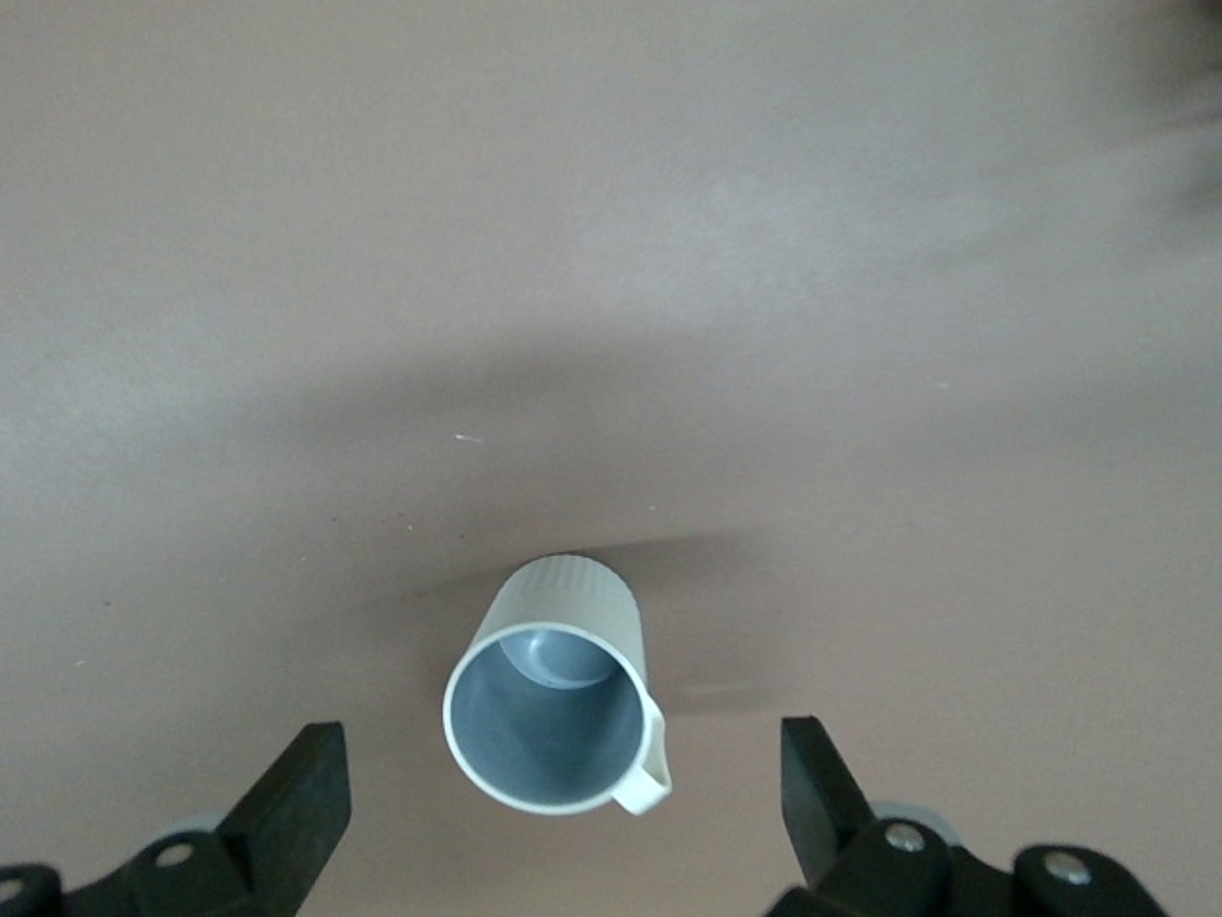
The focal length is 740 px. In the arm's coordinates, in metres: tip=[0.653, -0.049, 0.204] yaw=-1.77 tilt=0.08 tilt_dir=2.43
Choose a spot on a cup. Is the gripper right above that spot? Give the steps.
Cup: at (556, 709)
Spot straight below the gripper: (605, 504)
Gap right in the image ≈ -0.026 m
Gap up in the image ≈ -0.101 m
Image right, in the arm's axes = (cos(yaw), sin(yaw)) = (cos(-1.77), sin(-1.77)) = (-0.198, -0.980)
Image up, in the arm's axes = (-sin(yaw), cos(yaw)) = (0.980, -0.198)
Move = gap right × image right + gap up × image up = -0.026 × (-0.198, -0.980) + (-0.101) × (0.980, -0.198) = (-0.094, 0.045) m
New position = tip + move = (0.653, -0.049) + (-0.094, 0.045) = (0.559, -0.004) m
Length of the move = √((-0.094)² + 0.045²) = 0.104 m
Lined up (within 0.02 m)? 0.104 ≥ 0.02, so no
